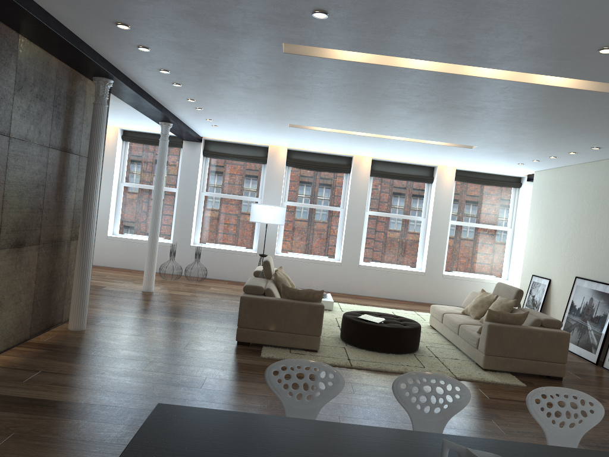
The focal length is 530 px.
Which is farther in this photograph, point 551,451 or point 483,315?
point 483,315

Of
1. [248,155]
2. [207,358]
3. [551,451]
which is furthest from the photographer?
[248,155]

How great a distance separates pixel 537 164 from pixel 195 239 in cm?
710

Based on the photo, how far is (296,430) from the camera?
219cm

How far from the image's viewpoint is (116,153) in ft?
37.1

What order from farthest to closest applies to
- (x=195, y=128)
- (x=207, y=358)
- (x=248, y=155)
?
1. (x=248, y=155)
2. (x=195, y=128)
3. (x=207, y=358)

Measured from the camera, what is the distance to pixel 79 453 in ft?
10.7

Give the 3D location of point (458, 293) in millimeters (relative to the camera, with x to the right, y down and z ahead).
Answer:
(3371, 1422, 11519)

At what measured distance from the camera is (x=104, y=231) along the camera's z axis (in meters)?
11.3

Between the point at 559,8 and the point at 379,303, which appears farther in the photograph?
the point at 379,303

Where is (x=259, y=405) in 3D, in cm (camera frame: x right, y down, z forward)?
(-37, 148, 440)

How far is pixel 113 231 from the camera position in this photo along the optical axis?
1167cm

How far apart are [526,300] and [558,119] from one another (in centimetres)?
502

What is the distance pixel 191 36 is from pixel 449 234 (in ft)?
28.5

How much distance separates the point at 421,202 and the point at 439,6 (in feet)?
28.8

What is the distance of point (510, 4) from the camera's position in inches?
122

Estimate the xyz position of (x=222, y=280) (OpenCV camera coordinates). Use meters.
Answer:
(-1.77, 1.12, 11.39)

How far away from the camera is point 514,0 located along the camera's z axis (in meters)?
3.06

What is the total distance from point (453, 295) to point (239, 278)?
467cm

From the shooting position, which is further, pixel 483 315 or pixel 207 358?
pixel 483 315

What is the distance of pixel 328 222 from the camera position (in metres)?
11.8

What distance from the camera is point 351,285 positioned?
11.5 meters

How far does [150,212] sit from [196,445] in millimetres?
10250
